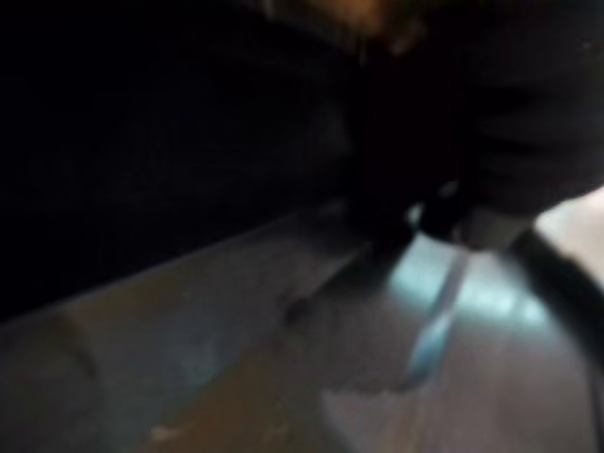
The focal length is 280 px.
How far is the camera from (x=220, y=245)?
0.088m

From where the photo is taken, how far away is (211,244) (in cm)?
8.5

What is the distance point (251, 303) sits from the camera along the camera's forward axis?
81 mm

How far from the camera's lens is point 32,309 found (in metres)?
0.055

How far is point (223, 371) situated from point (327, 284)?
47 mm

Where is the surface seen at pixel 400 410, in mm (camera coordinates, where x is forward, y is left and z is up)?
(73, -23, -44)

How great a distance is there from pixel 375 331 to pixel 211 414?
0.163 feet

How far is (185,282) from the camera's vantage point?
73 millimetres

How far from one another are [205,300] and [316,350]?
3.3 cm

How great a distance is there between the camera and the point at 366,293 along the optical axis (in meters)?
0.100

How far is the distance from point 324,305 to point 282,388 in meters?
0.049

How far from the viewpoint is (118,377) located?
61mm

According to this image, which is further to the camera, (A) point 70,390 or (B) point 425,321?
(B) point 425,321

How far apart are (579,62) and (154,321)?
5.13 inches

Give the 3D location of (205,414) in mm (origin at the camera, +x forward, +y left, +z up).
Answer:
(66, 24, -41)

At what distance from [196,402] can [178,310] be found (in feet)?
0.069

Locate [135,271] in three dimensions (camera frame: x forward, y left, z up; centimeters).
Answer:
(7.1, 4.4, -0.9)

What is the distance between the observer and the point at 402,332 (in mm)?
90

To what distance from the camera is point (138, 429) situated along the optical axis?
0.063m

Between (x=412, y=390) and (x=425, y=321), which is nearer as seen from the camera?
(x=412, y=390)
